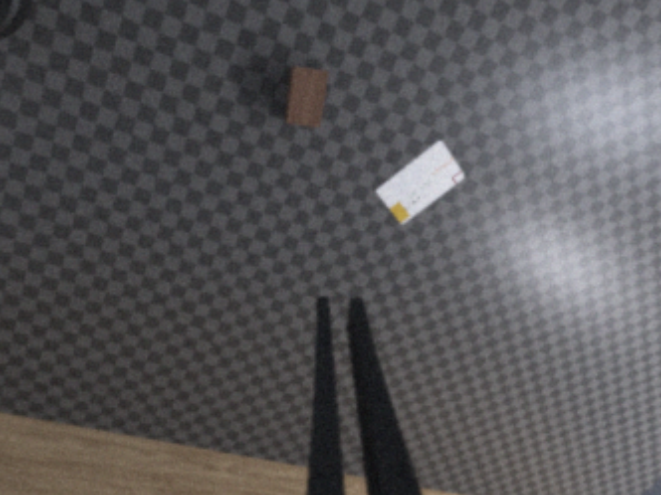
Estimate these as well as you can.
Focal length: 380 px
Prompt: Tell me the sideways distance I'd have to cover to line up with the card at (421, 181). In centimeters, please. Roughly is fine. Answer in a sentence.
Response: To line the gripper up with the card at (421, 181), it needs to move 12 centimeters to the right.

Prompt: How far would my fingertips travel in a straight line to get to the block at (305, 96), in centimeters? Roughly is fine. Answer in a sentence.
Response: Measured at the fingertips, my distance to the block at (305, 96) is 27 centimeters.

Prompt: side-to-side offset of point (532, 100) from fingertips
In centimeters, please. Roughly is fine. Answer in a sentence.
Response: For the fingers to line up with point (532, 100), the hand should shift 23 centimeters to the right.

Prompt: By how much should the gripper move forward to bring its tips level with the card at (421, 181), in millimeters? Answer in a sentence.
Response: The gripper's remaining advance to be level with the card at (421, 181) is 308 millimeters.

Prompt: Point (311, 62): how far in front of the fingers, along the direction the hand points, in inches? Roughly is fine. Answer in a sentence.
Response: The gripper's remaining advance to be level with point (311, 62) is 12 inches.

